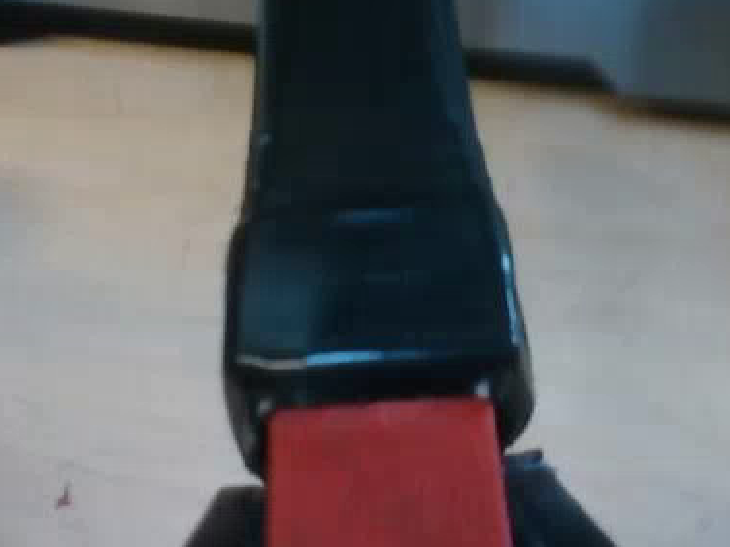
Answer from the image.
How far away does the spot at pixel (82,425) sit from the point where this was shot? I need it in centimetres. 28 centimetres, roughly.
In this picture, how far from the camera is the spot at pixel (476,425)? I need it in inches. About 4 inches.
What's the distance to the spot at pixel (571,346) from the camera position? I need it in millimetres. I'd estimate 282 millimetres.
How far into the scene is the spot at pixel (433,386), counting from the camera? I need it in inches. I'd say 4 inches.
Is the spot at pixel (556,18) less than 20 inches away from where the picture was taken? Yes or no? Yes.
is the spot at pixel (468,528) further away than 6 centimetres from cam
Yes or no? Yes.
